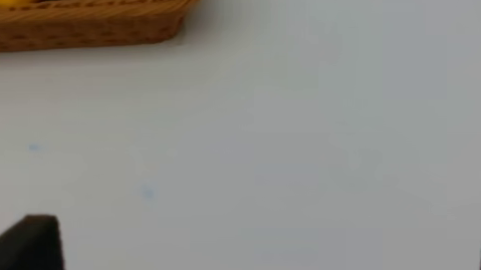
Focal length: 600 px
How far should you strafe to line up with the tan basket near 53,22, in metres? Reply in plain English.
The arm's lateral step to align the jaws with the tan basket near 53,22 is 0.17 metres to the left.
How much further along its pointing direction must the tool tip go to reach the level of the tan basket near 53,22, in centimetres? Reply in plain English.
The approach-axis offset between the TCP and the tan basket near 53,22 is 38 centimetres.
